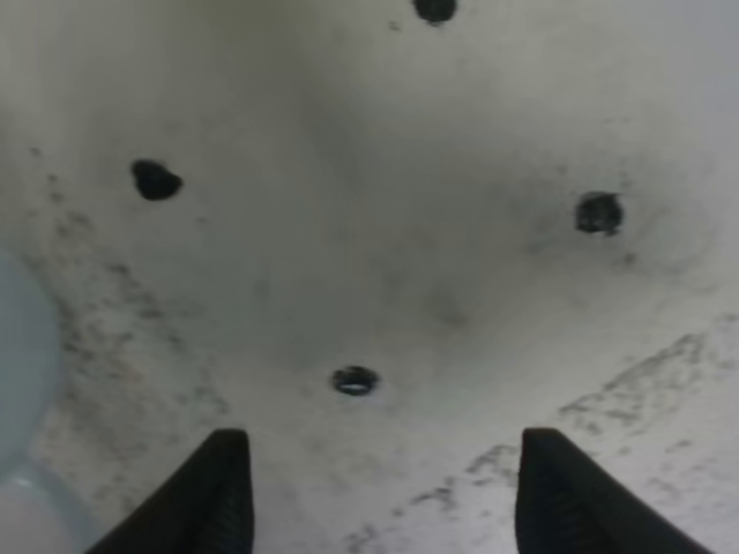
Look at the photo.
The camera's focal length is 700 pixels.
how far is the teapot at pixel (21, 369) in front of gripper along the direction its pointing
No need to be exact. 5 cm
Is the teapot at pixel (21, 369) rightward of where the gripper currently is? No
